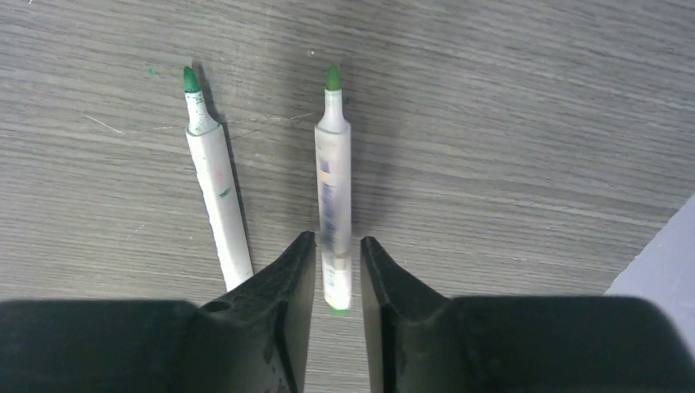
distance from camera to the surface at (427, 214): 153 mm.
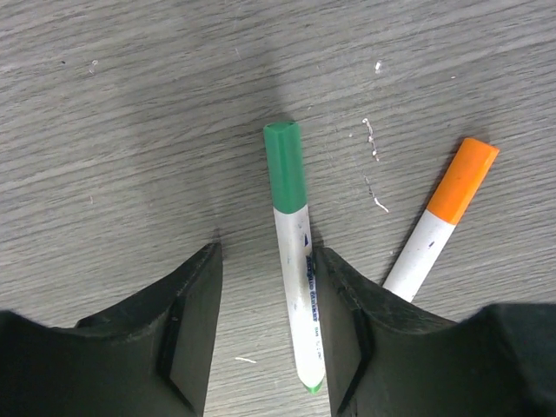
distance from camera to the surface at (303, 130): 133 mm.
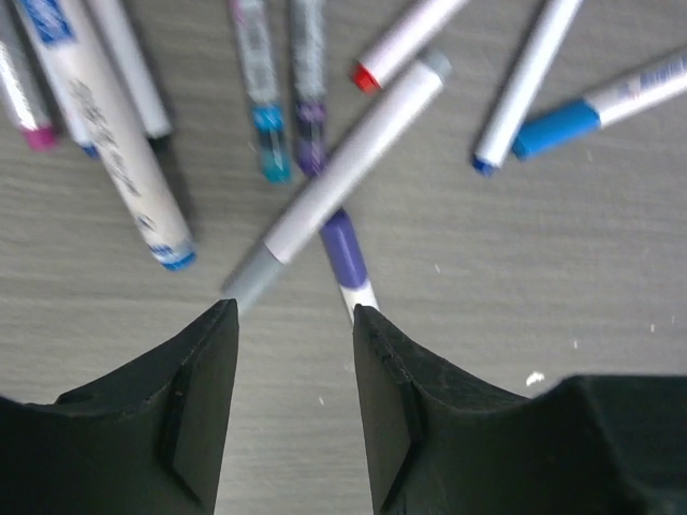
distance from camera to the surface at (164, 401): 71 mm.
